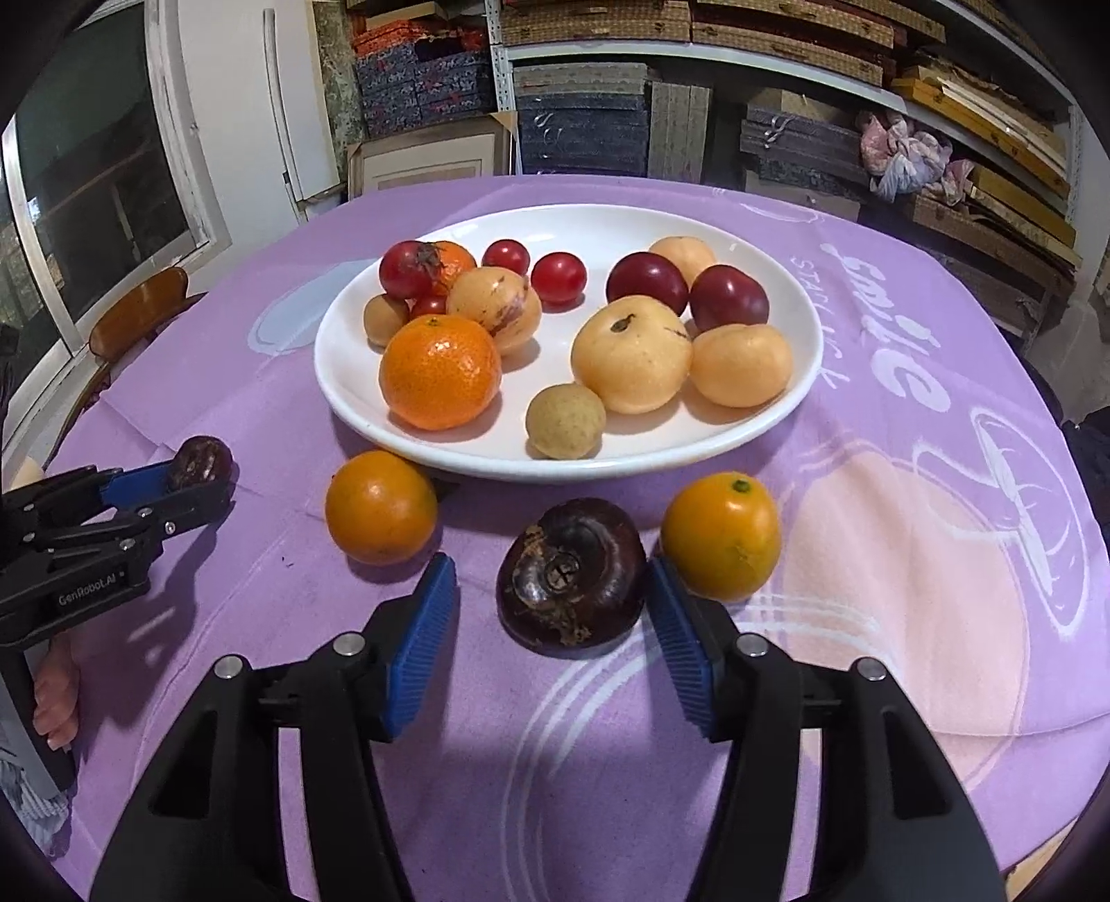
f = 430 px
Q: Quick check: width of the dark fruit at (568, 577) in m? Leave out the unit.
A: 0.043
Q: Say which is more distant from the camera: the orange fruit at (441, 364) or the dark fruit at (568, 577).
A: orange fruit
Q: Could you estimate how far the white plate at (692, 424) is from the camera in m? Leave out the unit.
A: 0.162
